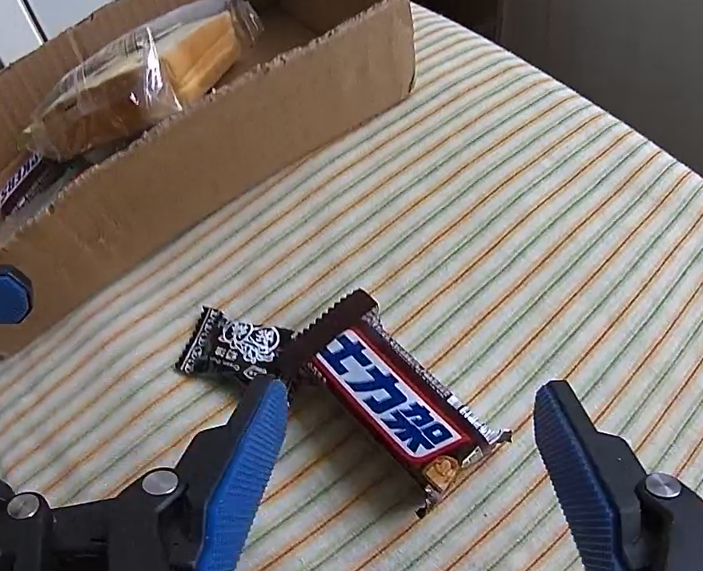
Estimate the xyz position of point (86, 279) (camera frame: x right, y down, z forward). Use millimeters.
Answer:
(-117, -2, 195)

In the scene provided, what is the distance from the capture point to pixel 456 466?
0.139 meters

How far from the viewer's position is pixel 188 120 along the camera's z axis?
6.63 inches

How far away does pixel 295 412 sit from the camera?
173 millimetres

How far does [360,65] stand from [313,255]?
0.087 meters

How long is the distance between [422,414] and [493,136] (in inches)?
5.65

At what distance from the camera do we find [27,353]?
7.83 inches

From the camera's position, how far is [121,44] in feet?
0.584

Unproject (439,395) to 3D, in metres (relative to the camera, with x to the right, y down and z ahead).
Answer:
(0.027, 0.034, 0.149)

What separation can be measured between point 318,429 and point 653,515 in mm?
122

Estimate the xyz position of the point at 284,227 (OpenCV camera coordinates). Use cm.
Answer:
(-3.0, -2.5, 21.5)

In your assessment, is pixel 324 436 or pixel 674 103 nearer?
pixel 324 436

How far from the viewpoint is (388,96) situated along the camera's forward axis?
0.234 metres

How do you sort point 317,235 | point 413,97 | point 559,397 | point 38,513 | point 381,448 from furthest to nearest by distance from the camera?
point 413,97, point 317,235, point 381,448, point 559,397, point 38,513

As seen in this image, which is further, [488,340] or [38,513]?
[488,340]

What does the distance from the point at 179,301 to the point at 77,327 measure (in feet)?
0.178

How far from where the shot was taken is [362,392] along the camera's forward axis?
0.508 ft

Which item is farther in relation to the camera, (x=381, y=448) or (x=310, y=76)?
(x=310, y=76)

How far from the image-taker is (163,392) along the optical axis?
18.2cm

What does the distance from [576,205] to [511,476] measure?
0.390 feet

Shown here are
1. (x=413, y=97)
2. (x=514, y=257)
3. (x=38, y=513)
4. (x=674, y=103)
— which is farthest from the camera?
(x=674, y=103)

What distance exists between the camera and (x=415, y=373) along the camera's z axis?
0.153 m

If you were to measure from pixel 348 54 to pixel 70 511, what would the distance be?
190mm
